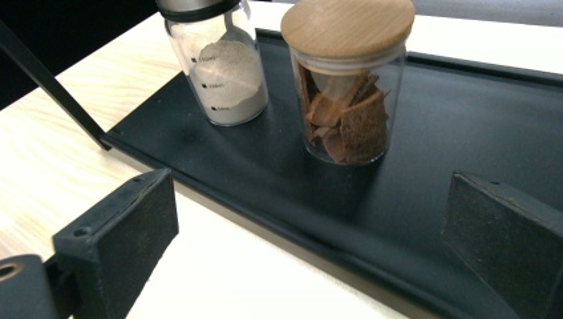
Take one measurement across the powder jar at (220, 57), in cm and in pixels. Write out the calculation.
Physical size ~ 5.6 cm
Edge pixels: (181, 66), (257, 50)
Apparent size = sqrt((257 - 181)**2 + (66 - 50)**2) = 78 px
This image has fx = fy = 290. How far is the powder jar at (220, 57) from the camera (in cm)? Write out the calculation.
Distance from the camera = focal length * physical size / apparent size = 290 * 5.6 / 78 = 20.8 cm
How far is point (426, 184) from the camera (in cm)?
17.8
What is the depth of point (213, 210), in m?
0.20
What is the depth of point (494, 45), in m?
0.27
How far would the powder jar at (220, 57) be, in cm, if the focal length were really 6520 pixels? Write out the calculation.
Distance from the camera = focal length * physical size / apparent size = 6520 * 5.6 / 78 = 468.1 cm
